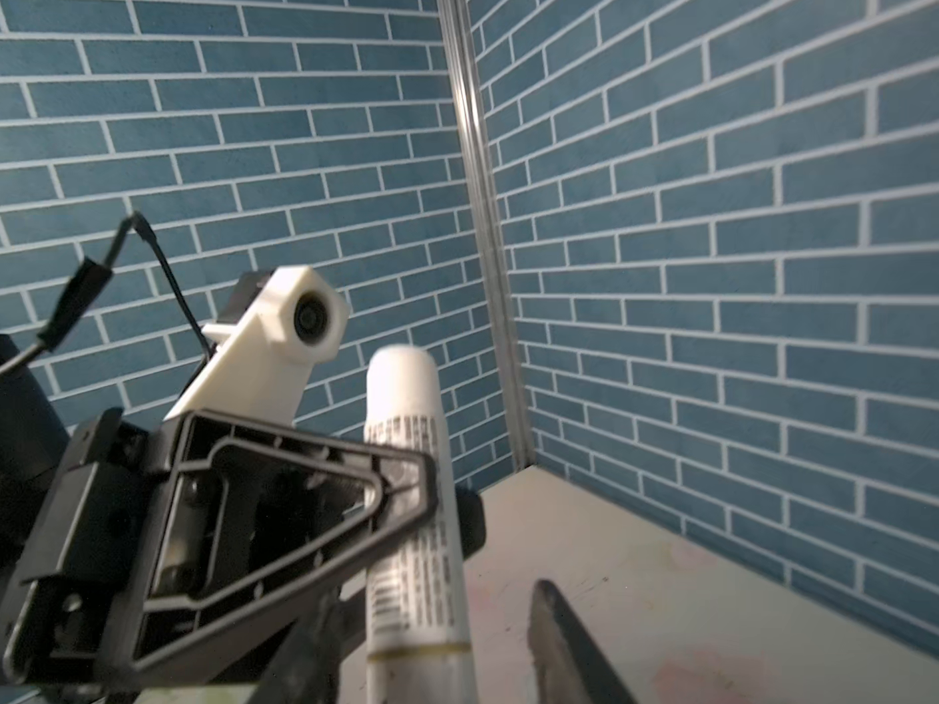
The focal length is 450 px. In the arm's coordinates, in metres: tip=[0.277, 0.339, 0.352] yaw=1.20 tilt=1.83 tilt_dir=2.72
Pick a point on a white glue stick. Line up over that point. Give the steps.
White glue stick: at (421, 609)
Where the gripper would land: (436, 660)
Offset right in the image ≈ -0.002 m
Offset up in the image ≈ 0.007 m
Image right, in the arm's axes = (cos(yaw), sin(yaw)) = (cos(1.20), sin(1.20)) = (0.362, 0.932)
Image up, in the arm's axes = (-sin(yaw), cos(yaw)) = (-0.932, 0.362)
Move = offset right × image right + offset up × image up = -0.002 × (0.362, 0.932) + 0.007 × (-0.932, 0.362) = (-0.007, 0.001) m
New position = tip + move = (0.277, 0.339) + (-0.007, 0.001) = (0.270, 0.340) m
Length of the move = √((-0.007)² + 0.001²) = 0.007 m
Lined up before the move (within 0.02 m)? 0.007 < 0.02, so yes
